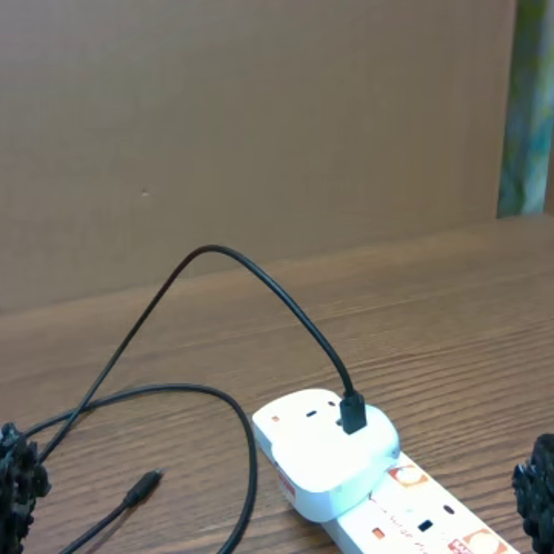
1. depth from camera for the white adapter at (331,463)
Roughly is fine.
263 millimeters
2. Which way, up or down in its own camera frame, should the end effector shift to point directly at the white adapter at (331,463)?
down
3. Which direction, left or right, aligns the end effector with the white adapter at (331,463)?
right
